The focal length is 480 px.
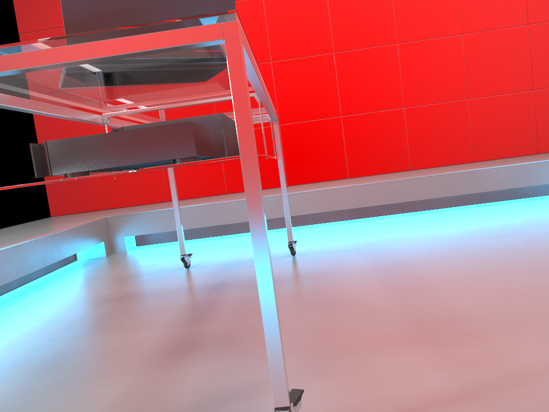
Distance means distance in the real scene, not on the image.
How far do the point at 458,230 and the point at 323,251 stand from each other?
704 millimetres

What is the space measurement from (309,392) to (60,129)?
361 centimetres

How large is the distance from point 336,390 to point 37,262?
184cm

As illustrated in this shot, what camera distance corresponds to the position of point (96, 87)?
3.59 ft

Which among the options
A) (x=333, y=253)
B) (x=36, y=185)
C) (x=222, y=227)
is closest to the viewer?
(x=36, y=185)

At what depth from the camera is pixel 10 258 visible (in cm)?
207

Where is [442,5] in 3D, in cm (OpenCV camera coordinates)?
(130, -155, 368)

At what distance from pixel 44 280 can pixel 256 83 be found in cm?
194

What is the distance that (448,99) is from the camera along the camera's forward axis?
375 cm

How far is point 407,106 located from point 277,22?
1221 millimetres

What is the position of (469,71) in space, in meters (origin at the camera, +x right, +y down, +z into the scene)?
(1.52, -1.05, 3.72)

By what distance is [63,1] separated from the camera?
841 millimetres

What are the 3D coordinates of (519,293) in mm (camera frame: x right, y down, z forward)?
(702, 249, 1360)

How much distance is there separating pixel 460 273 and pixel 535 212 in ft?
4.19

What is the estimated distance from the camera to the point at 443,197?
323 cm

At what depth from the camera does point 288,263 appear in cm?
216

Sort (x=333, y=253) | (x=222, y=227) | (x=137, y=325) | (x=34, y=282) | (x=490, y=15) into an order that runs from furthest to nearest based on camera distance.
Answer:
(x=490, y=15) → (x=222, y=227) → (x=34, y=282) → (x=333, y=253) → (x=137, y=325)

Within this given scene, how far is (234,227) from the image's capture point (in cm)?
331

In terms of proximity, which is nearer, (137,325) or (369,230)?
(137,325)

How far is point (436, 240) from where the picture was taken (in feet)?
7.30

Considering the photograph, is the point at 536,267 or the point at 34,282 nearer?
the point at 536,267

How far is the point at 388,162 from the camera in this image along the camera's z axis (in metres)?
3.81

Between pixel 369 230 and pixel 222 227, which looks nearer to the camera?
pixel 369 230
